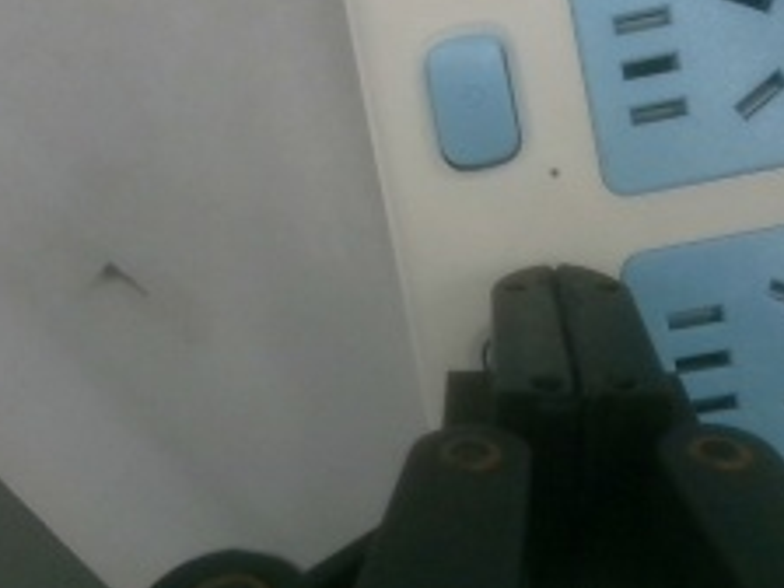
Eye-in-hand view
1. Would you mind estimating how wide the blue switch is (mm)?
11
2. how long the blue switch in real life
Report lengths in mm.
18
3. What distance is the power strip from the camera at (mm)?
104
